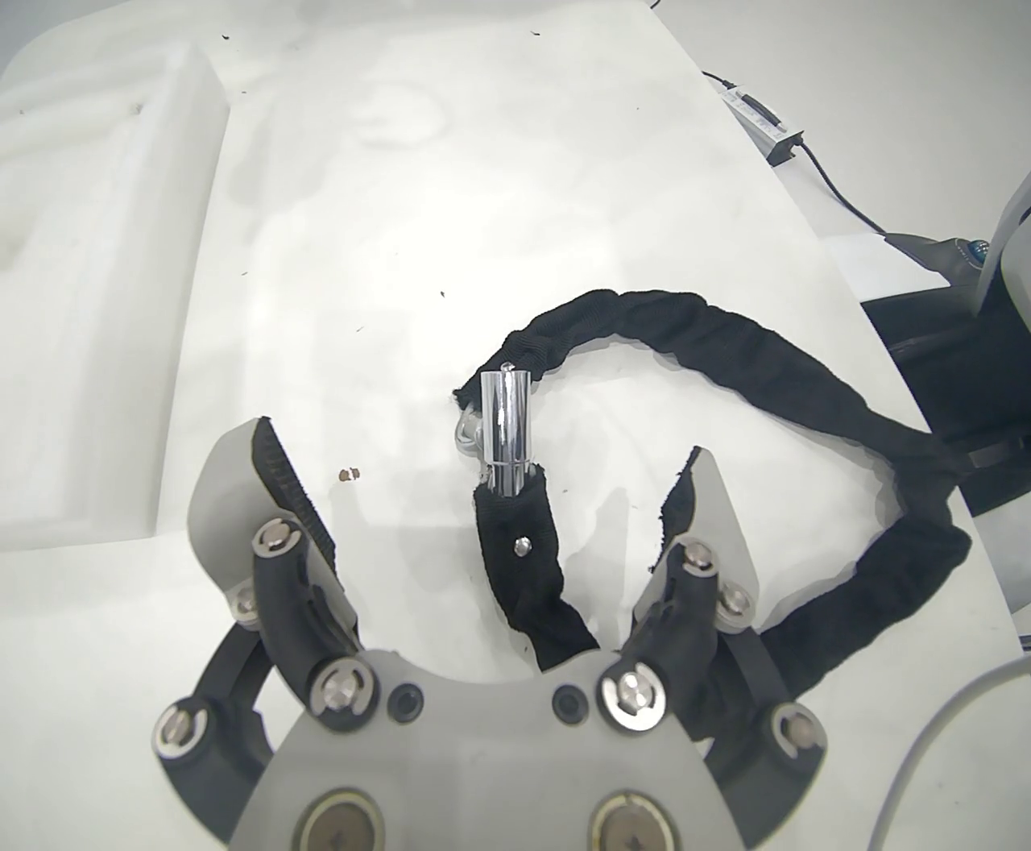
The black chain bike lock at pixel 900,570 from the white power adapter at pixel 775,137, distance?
142 cm.
